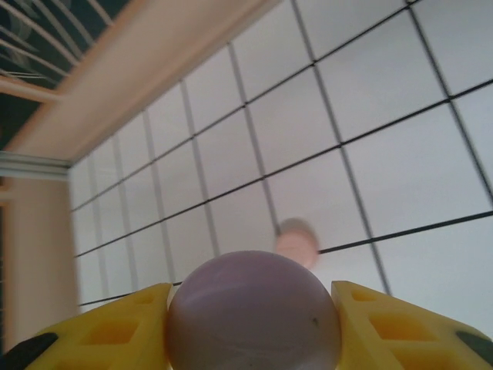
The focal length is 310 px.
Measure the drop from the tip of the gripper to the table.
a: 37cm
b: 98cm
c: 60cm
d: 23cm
d
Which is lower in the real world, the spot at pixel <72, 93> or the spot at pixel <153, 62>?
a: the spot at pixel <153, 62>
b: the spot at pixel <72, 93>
a
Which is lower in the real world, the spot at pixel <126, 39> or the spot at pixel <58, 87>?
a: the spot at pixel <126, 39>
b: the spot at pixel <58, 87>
a
